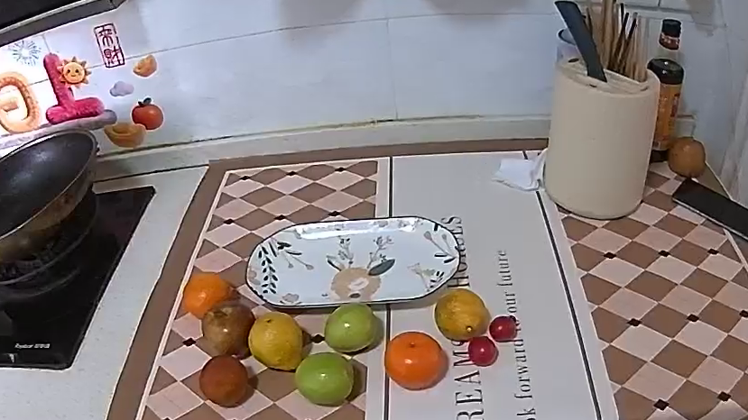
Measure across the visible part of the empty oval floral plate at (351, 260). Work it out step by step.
Actual span ~ 28.3 cm
Opposite edges: (246, 270), (460, 256)
Span in pixels = sqrt((460 - 246)**2 + (270 - 256)**2) = 214 px
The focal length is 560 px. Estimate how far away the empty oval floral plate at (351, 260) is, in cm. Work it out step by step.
Distance = focal length * actual span / span in pixels = 560 * 28.3 / 214 = 74.1 cm
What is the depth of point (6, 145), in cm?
95.1
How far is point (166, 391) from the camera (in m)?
0.63
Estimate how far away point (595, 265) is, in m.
0.71
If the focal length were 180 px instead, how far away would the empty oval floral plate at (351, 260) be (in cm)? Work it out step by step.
Distance = focal length * actual span / span in pixels = 180 * 28.3 / 214 = 23.8 cm
